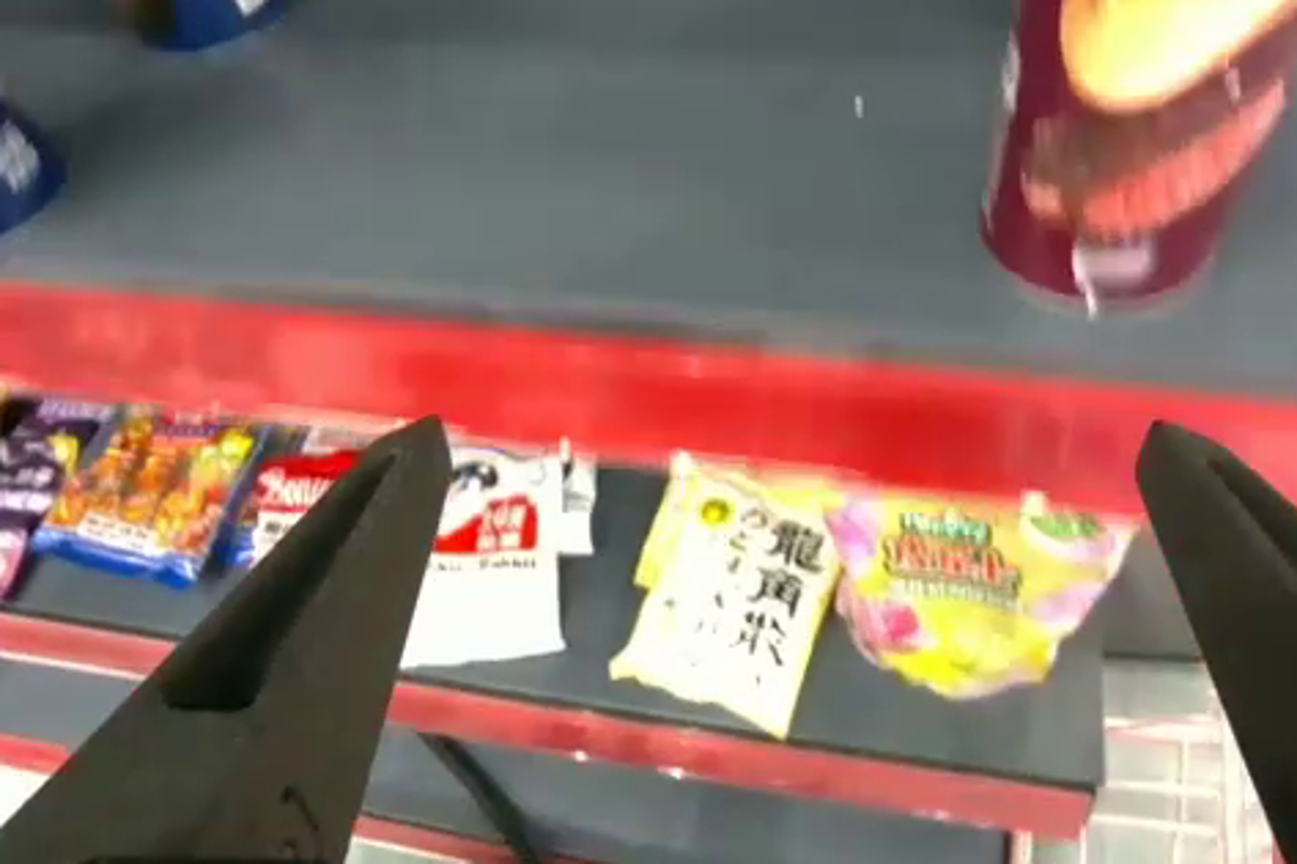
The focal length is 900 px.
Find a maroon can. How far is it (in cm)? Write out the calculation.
Pixel: (1147, 67)
Edge pixels: (1002, 117), (1254, 156)
Apparent span = √((1254 - 1002)² + (156 - 117)²) = 255 px
True span ≈ 5.7 cm
Depth = focal length × true span / apparent span = 900 × 5.7 / 255 = 20.1 cm
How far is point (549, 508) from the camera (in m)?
0.67
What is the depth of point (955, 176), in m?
0.28
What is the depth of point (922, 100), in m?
0.30
